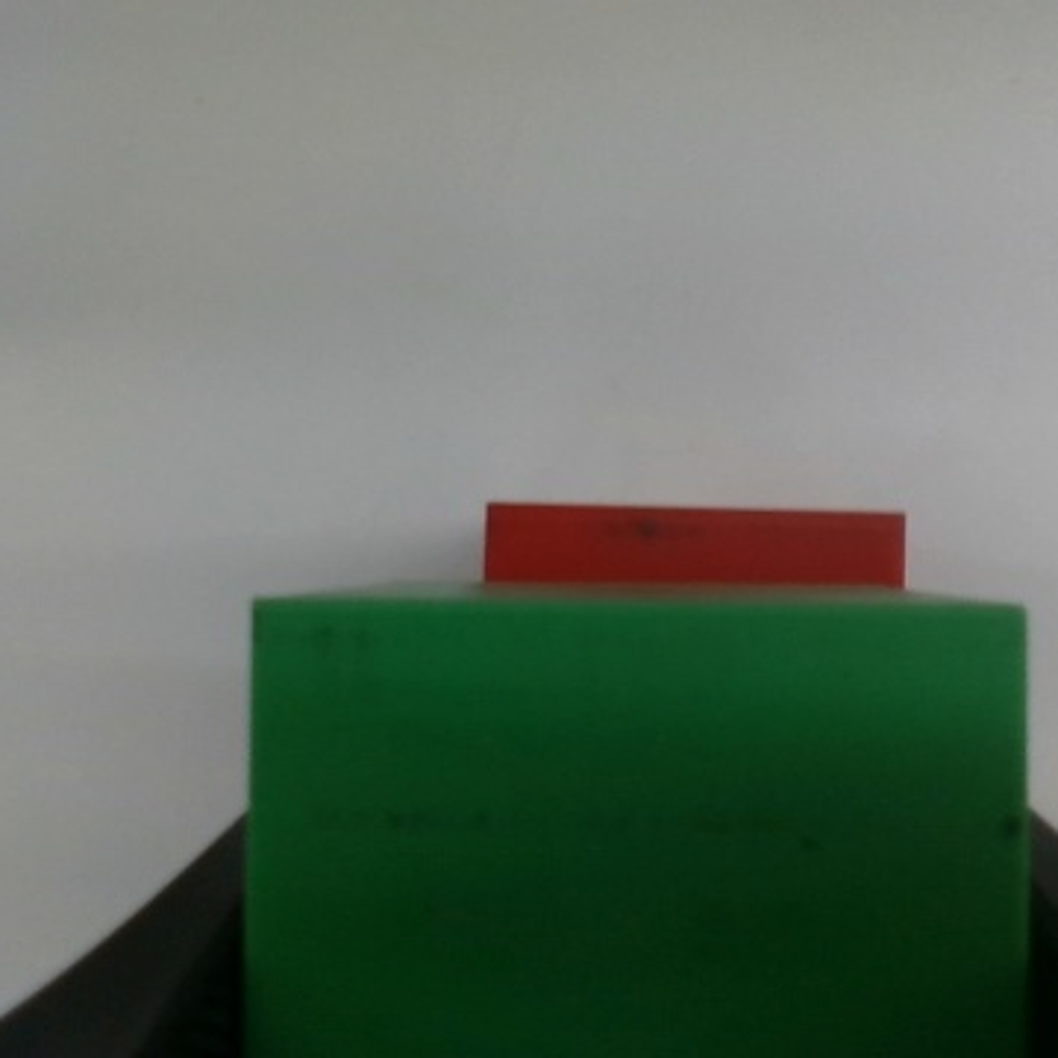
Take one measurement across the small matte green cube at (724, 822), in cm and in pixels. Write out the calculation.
Actual size ≈ 5.0 cm
Edges: (248, 822), (1030, 822)
Apparent size = 1030 − 248 = 782 px
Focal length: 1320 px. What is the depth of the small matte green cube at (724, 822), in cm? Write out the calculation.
Distance from the camera = focal length × actual size / apparent size = 1320 × 5.0 / 782 = 8.4 cm
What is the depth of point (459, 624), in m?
0.08
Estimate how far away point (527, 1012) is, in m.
0.08
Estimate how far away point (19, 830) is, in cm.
19.3
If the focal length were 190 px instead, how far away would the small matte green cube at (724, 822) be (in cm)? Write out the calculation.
Distance from the camera = focal length × actual size / apparent size = 190 × 5.0 / 782 = 1.2 cm
